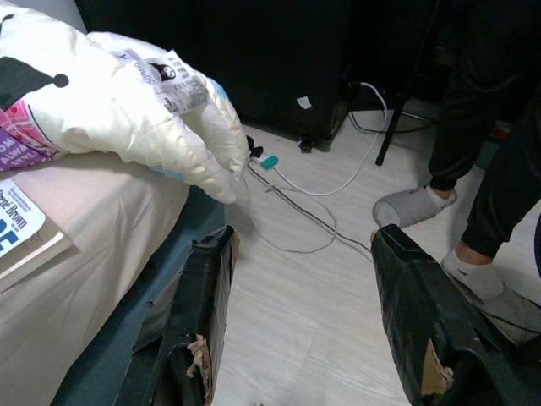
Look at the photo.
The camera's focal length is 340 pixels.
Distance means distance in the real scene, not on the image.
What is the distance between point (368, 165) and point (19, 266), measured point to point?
The distance separating point (368, 165) and point (19, 266) is roughly 952mm.
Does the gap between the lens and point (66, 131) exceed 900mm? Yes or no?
No.
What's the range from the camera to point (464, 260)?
Point (464, 260) appears at a camera distance of 787mm.
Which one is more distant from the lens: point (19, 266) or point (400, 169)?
Between point (19, 266) and point (400, 169), the object deeper in the scene is point (400, 169).
